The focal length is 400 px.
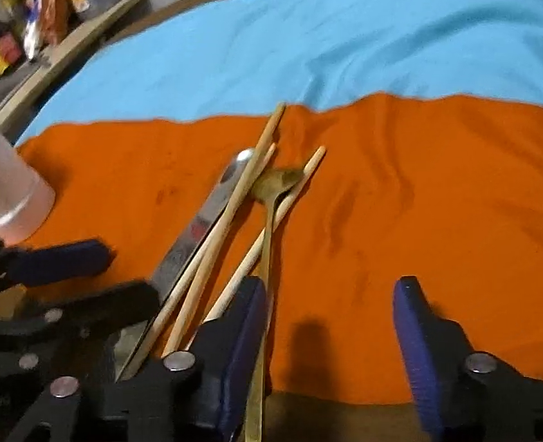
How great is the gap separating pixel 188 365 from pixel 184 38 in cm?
31.7

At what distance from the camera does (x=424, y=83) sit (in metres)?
0.201

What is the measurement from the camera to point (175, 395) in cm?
7.4

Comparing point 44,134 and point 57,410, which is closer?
point 57,410

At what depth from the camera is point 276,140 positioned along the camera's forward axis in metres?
0.219

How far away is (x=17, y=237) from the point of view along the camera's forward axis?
26.1 centimetres

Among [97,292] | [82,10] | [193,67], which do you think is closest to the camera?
[97,292]

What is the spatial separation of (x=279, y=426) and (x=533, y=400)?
3.37 inches

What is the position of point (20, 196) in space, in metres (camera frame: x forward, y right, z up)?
(0.253, -0.189, 0.013)

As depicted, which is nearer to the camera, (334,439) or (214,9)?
(334,439)

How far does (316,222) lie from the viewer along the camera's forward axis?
176 millimetres

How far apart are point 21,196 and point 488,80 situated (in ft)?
1.058

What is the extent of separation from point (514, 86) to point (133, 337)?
23.3cm

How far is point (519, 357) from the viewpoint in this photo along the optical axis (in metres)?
0.107

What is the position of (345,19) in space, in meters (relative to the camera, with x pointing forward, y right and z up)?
(0.251, 0.050, 0.143)

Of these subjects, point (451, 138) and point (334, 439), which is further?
point (451, 138)

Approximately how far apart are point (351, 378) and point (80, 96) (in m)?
0.365

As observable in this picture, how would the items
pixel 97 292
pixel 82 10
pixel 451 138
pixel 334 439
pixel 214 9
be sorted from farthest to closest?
pixel 82 10
pixel 214 9
pixel 451 138
pixel 97 292
pixel 334 439

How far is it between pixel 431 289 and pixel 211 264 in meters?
0.096

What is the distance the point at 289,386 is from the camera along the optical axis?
0.133 meters

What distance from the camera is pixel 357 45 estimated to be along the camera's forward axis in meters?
0.236

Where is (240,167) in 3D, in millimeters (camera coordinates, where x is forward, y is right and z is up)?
(215, -17, 29)

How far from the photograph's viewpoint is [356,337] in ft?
0.446
